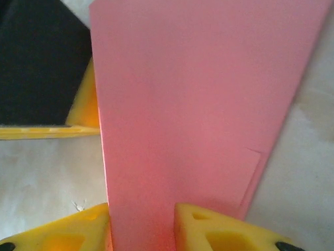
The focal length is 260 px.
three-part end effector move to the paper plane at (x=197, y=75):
2.4 centimeters right, 3.8 centimeters up, 4.8 centimeters forward.
